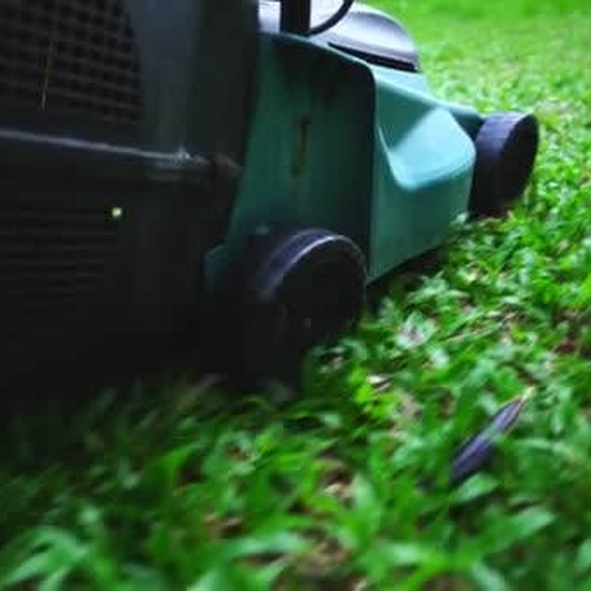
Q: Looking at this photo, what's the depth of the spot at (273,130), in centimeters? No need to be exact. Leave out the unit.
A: 102
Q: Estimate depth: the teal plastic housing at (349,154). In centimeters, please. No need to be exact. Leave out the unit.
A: 111
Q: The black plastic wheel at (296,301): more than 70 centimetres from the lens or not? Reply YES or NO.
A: YES
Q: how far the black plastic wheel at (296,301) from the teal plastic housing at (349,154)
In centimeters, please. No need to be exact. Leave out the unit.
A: 19
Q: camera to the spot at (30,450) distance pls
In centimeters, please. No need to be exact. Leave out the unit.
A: 93
